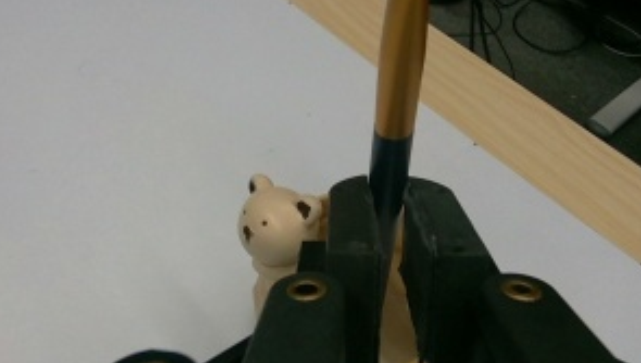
Operator: What's the range from the camera to the surface at [159, 277]? A rough figure will do.
Robot: About 242 mm
Operator: Figure out the depth difference between the surface at [55, 214] and the closer surface at [433, 298]
A rough figure will do.
Robot: About 186 mm
Operator: The surface at [353, 216] is how far from the camera? A rough figure will do.
Robot: About 88 mm
